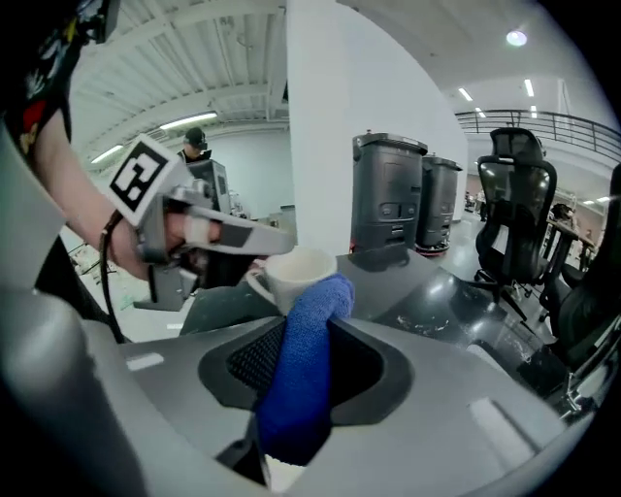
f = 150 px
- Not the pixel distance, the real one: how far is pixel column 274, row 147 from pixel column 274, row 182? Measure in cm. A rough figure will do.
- ~93 cm.
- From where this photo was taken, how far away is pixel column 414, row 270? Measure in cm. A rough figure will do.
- ~27 cm.
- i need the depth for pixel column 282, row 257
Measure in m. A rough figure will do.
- ~0.17 m.
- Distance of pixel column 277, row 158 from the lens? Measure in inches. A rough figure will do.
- ~137 in.
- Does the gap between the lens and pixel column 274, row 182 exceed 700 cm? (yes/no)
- No.
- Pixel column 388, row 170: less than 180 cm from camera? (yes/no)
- Yes.
